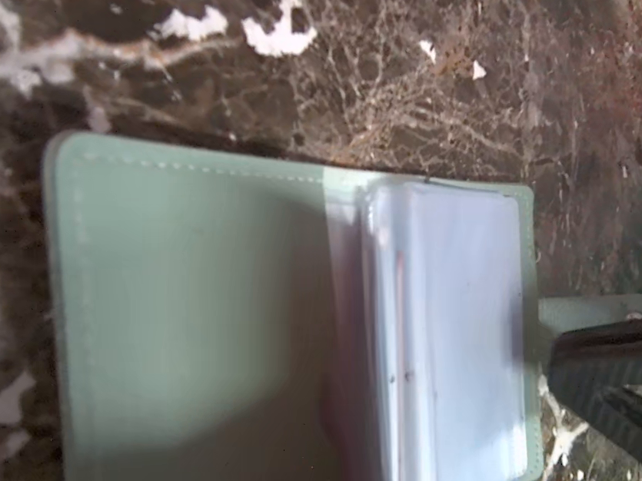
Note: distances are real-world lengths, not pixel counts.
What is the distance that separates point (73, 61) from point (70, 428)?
0.059m

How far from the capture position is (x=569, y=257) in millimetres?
223

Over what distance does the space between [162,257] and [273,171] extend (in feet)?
0.102

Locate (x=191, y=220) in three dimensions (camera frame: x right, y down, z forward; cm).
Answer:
(-2.4, -0.3, 10.6)

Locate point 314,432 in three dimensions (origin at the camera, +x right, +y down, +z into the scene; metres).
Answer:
(-0.001, 0.043, 0.122)

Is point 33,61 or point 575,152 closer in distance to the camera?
point 33,61

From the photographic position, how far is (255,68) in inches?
4.88

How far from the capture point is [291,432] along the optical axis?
0.118 m

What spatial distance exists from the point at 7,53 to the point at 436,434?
12.5cm

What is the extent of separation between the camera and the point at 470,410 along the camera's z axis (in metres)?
0.155

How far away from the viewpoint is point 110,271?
0.314ft

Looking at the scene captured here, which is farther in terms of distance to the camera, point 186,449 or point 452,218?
point 452,218

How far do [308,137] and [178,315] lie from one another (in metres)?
0.053

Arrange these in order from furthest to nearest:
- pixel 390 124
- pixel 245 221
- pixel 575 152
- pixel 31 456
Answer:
1. pixel 575 152
2. pixel 390 124
3. pixel 245 221
4. pixel 31 456

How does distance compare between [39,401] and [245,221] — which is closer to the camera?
[39,401]

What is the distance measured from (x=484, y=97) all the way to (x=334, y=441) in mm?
125

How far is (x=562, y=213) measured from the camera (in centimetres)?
22.1

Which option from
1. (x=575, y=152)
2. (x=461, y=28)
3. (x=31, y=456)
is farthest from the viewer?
(x=575, y=152)

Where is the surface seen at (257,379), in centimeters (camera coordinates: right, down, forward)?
(-1.3, 2.8, 11.3)

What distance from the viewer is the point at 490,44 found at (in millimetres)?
190

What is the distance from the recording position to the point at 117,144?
99 millimetres

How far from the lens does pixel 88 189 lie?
0.095m

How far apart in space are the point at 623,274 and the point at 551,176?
0.315 ft
